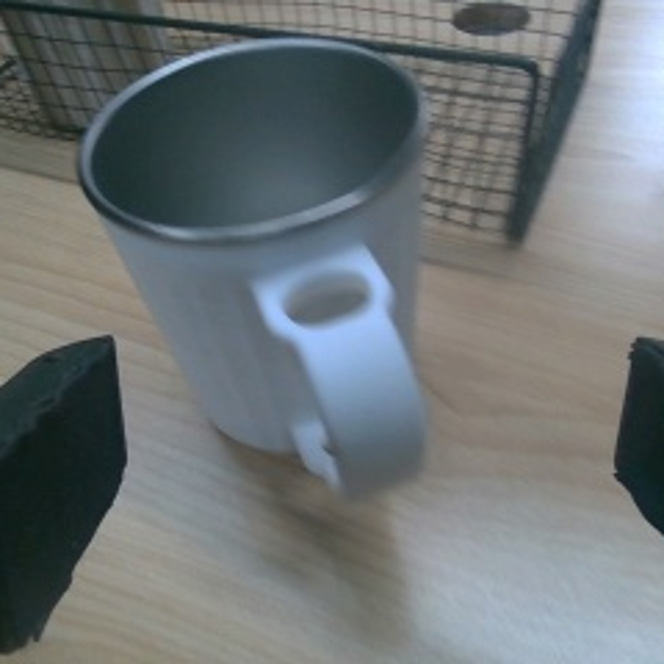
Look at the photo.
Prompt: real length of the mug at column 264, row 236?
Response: I make the mug at column 264, row 236 about 4.9 inches.

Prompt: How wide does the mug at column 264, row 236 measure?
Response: Around 2.8 inches across.

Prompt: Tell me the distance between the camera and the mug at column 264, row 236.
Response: The depth is 4.8 inches.

